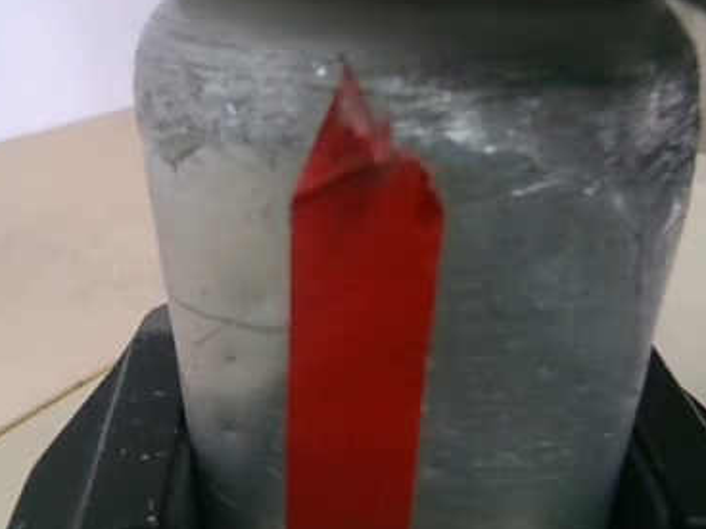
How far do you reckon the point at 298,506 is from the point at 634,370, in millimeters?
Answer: 29
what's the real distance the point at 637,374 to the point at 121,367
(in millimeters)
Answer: 47
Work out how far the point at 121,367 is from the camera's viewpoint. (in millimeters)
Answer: 72
